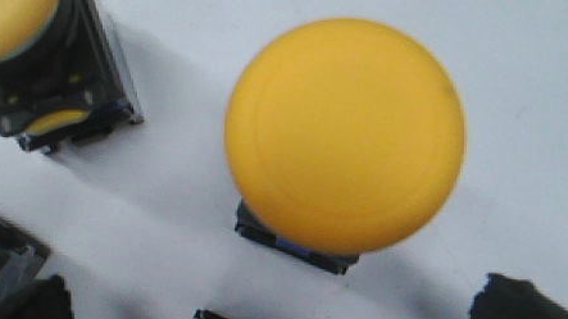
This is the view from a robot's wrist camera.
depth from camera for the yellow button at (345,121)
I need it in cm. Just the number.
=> 10
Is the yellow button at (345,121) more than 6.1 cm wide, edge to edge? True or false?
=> False.
